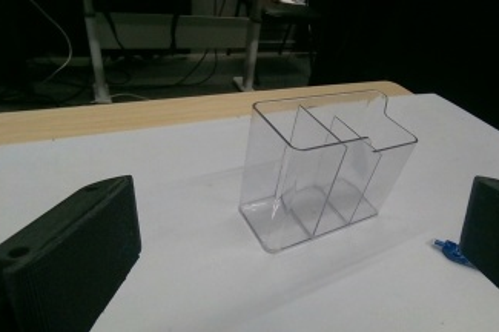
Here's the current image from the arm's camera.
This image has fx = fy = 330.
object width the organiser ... 14 centimeters.
